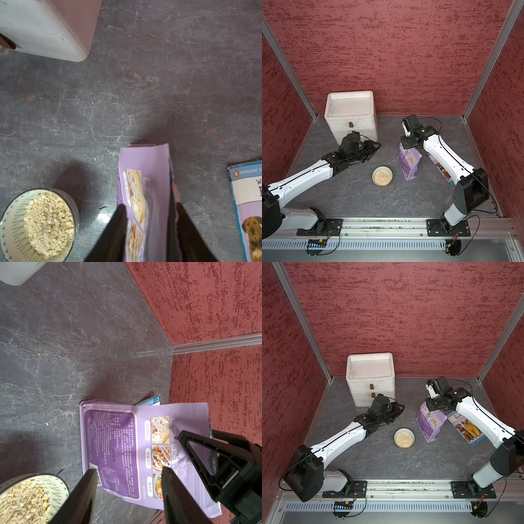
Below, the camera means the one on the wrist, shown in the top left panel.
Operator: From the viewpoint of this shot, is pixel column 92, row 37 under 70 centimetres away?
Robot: Yes.
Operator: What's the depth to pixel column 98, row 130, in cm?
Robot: 29.9 centimetres.
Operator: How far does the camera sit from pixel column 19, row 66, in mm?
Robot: About 334 millimetres from the camera.
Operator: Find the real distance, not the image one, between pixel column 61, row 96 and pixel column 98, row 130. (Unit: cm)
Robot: Looks like 10.1 centimetres.
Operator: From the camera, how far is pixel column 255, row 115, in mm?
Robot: Maybe 254 millimetres.
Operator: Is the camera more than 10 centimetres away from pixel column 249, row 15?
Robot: Yes.
